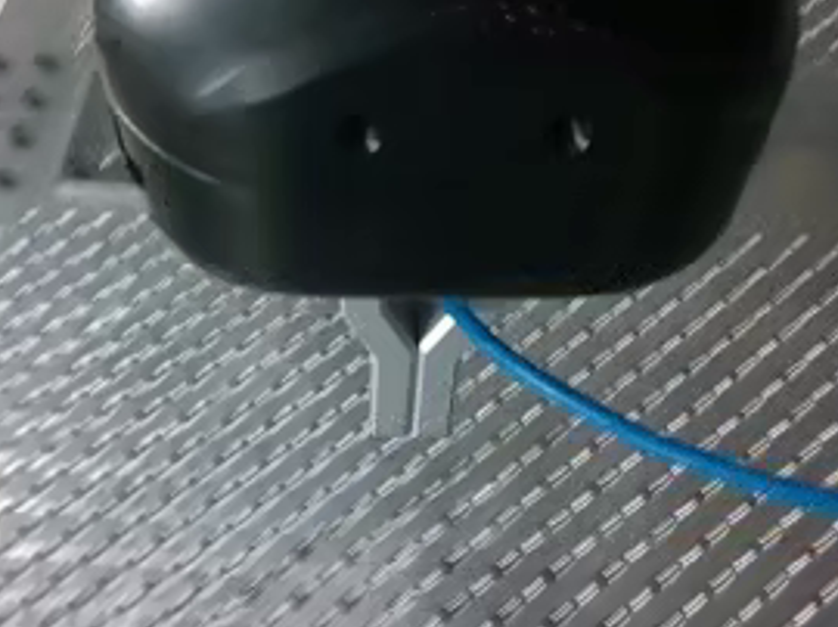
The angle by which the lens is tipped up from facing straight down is 33 deg.
